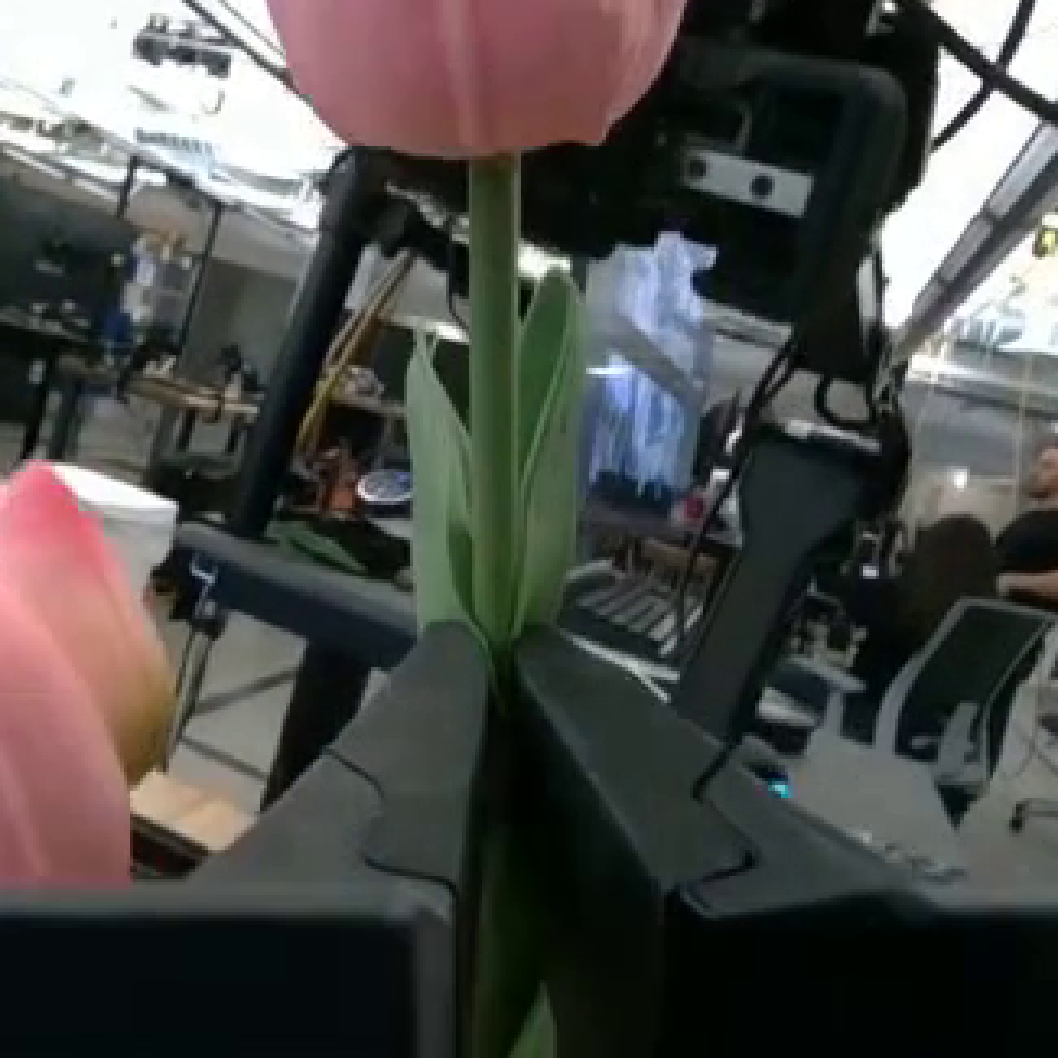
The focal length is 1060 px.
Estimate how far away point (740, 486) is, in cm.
59.8
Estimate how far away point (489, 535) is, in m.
0.10
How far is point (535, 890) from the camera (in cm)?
8.8
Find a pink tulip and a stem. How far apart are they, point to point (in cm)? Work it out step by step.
Pink tulip: pixel (473, 4), depth ≈ 8.1 cm
Stem: pixel (496, 174), depth ≈ 9.2 cm
Offset in the image plane ≈ 1.0 cm
Depth offset = 9.2 - 8.1 = 1.1 cm
Distance = √(offset in the image plane² + depth offset²) = √(1.0² + 1.1²) = 1.5 cm
